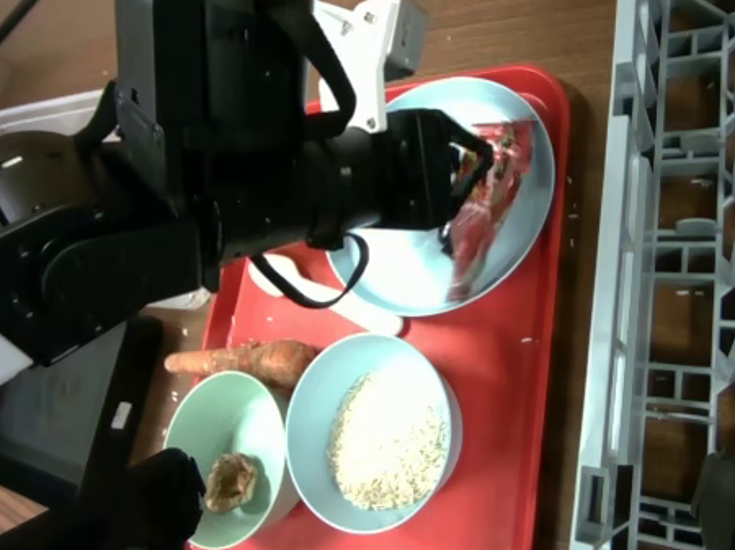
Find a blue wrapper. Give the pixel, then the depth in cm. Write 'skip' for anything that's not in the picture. skip
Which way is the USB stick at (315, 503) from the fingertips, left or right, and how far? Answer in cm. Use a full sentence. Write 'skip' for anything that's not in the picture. skip
